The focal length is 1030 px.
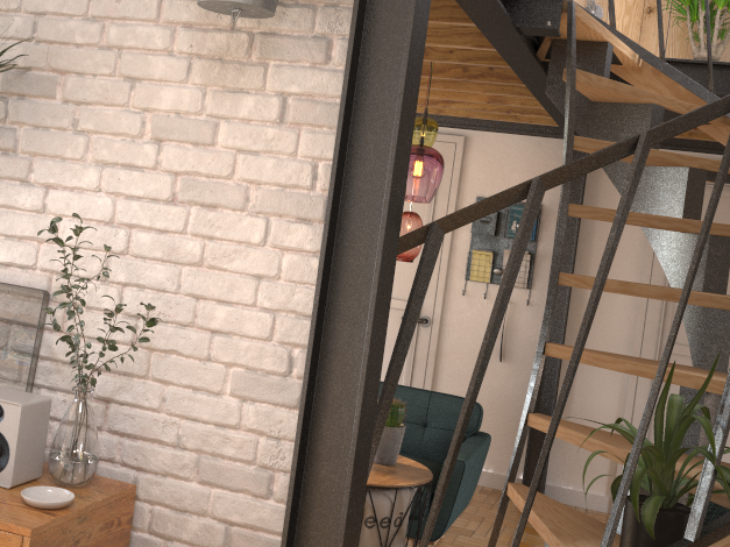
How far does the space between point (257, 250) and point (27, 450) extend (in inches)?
26.8

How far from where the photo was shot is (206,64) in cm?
241

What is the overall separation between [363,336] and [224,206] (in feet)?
1.51

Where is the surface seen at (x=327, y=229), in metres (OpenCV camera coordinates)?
(-0.08, -0.09, 2.23)

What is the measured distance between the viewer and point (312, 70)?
234 cm

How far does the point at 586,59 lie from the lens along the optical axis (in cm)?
392

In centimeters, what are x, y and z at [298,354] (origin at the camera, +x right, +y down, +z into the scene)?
(-15, 18, 235)

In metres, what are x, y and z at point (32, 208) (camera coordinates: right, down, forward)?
(-0.84, -0.16, 2.55)

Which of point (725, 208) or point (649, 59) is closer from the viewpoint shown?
point (649, 59)

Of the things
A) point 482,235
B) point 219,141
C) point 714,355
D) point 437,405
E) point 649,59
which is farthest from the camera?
point 482,235

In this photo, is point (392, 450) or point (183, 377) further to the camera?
point (392, 450)

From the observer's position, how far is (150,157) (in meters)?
2.45

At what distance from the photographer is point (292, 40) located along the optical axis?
2.35m

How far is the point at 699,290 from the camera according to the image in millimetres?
3464

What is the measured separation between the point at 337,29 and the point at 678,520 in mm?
1423

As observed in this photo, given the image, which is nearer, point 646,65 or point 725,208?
point 646,65

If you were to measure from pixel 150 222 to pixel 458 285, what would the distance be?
4.74 metres

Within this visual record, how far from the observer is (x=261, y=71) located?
7.77ft

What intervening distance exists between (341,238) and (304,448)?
47 cm

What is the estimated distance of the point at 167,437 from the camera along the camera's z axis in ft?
8.03

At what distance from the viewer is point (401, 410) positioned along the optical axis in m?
4.52

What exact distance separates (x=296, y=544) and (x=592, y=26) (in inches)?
88.1

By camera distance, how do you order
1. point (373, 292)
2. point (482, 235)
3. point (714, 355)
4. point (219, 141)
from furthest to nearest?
1. point (482, 235)
2. point (714, 355)
3. point (219, 141)
4. point (373, 292)
